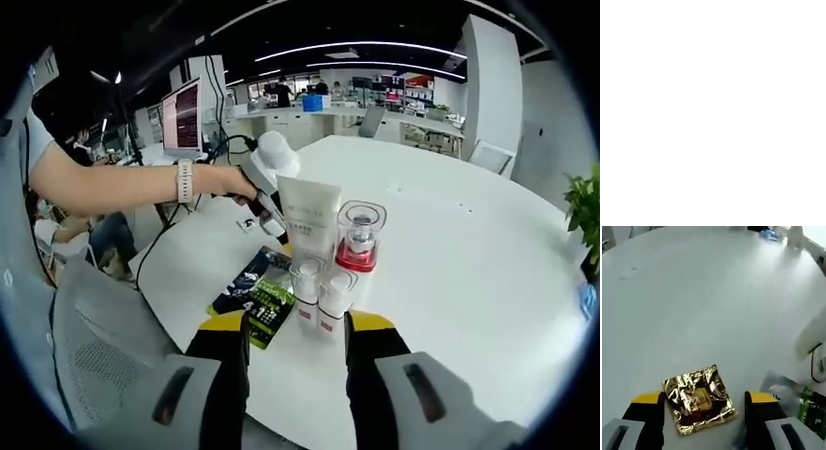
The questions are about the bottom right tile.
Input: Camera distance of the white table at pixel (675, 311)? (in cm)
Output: About 17.2 cm.
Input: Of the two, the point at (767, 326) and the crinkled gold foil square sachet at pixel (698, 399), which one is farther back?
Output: The point at (767, 326).
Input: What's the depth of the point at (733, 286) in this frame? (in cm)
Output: About 21.4 cm.
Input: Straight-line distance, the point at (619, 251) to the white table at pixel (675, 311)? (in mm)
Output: About 554 mm.
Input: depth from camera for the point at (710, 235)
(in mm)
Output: About 424 mm.
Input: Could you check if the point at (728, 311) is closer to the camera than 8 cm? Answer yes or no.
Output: No.
